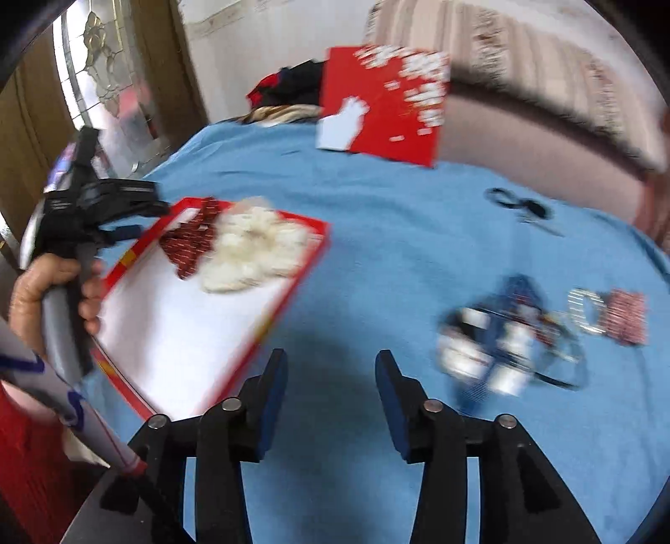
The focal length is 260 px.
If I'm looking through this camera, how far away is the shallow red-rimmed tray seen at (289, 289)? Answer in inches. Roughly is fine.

~9 in

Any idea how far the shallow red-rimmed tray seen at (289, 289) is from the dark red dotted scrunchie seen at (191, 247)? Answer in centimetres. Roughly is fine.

~14 cm

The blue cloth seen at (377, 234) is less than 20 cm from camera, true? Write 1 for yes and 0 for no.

0

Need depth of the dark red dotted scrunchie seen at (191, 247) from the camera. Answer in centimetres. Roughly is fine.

~27 cm

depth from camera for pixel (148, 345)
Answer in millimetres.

~220 mm

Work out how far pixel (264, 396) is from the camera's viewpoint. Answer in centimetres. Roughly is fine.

~8 cm

